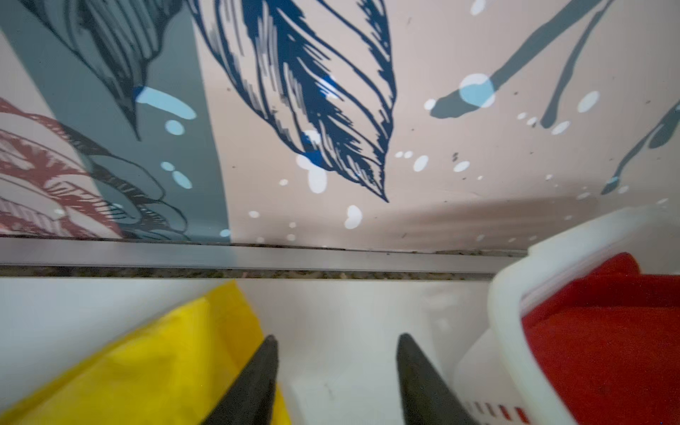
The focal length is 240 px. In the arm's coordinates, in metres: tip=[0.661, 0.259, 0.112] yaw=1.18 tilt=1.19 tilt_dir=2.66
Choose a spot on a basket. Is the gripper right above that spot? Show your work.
Basket: at (507, 295)
Where the gripper would land: (304, 381)
Gap right in the picture ~ 0.082 m
Gap up in the picture ~ 0.022 m
Picture right, in the arm's axes = (cos(yaw), sin(yaw)) = (cos(1.18), sin(1.18)) = (0.381, 0.925)
Picture up, in the arm's axes = (-sin(yaw), cos(yaw)) = (-0.925, 0.381)
Move = gap right * picture right + gap up * picture up = 0.082 * (0.381, 0.925) + 0.022 * (-0.925, 0.381) = (0.011, 0.084) m
Target = tip + move = (0.661, 0.259) + (0.011, 0.084) = (0.672, 0.343) m
Length of the move = sqrt(0.011**2 + 0.084**2) = 0.085 m
Lined up (within 0.02 m)? 0.085 >= 0.02, so no
